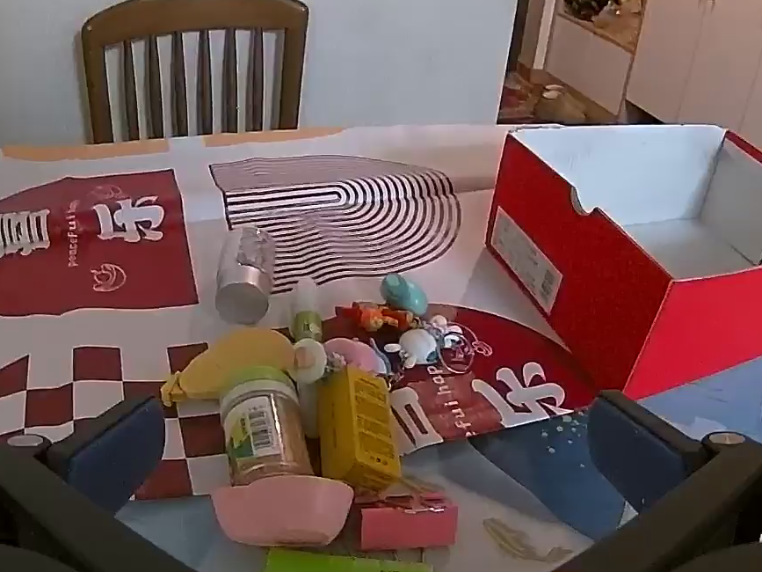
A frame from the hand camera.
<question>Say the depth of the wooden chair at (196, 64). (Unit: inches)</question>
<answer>50.8</answer>
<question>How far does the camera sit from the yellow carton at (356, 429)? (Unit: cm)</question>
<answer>34.3</answer>
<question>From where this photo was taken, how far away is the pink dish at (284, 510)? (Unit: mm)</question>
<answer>294</answer>
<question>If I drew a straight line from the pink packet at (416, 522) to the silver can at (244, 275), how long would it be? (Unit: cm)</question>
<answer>21.3</answer>
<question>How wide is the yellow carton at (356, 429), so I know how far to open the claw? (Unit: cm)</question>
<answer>4.3</answer>
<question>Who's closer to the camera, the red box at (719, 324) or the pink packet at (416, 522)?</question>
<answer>pink packet</answer>
